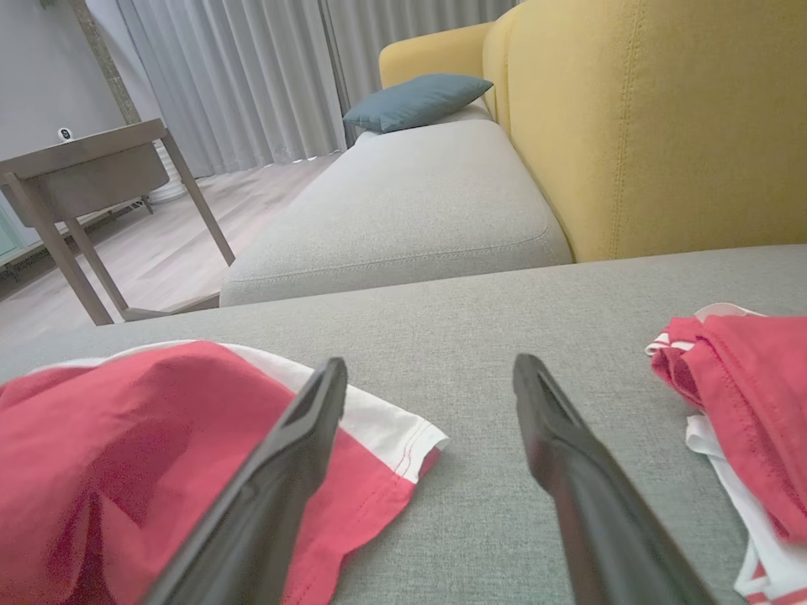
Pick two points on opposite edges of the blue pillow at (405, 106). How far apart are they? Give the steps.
Actual span ≈ 51.8 cm
Edges: (356, 125), (480, 79)
Span in the image = sqrt((480 - 356)^2 + (125 - 79)^2) = 132 px
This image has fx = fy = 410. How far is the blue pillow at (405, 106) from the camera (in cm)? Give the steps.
Depth = focal length * actual span / span in the image = 410 * 51.8 / 132 = 160.9 cm
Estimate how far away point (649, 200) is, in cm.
47.9
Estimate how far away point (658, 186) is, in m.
0.47
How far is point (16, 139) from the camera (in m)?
2.30
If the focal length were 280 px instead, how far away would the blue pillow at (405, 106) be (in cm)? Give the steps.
Depth = focal length * actual span / span in the image = 280 * 51.8 / 132 = 109.9 cm
